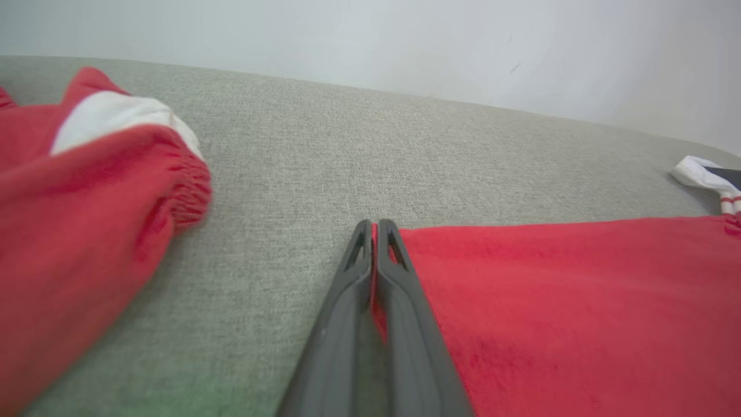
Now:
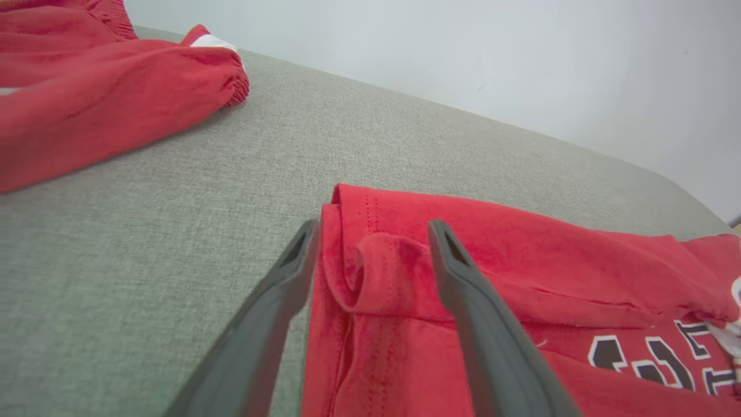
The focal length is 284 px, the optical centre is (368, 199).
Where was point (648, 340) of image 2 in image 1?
out of view
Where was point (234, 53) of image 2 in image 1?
[160, 128]
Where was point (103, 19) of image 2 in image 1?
out of view
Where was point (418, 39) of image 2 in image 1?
[436, 18]
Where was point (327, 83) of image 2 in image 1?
[342, 114]
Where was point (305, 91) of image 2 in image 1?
[313, 144]
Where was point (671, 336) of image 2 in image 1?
out of view
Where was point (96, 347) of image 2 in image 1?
out of view
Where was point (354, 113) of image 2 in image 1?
[402, 172]
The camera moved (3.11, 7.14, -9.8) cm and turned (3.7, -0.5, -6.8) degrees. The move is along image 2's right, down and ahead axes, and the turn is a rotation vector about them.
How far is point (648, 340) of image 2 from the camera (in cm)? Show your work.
Match in image 1: out of view, so can't triangulate
Depth by eye ≈ 15.4 cm
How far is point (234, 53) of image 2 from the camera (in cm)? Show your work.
Match in image 1: (160, 128)
Lens distortion: small
Corrected for the turn = (160, 128) rotated by (-3.7, 0.5, 6.8) degrees = (176, 124)
Disparity in y = 124 - 53 = 71 px
Pixels from centre = 124 - 199 = -75 px
Depth = (focal length · move down - pixels from centre · move ahead) / disparity = (284 · 7.14 - (-75) · (-9.8)) / 71 = (2027.76 - 735) / 71 = 1292.76 / 71 = 18.2 cm
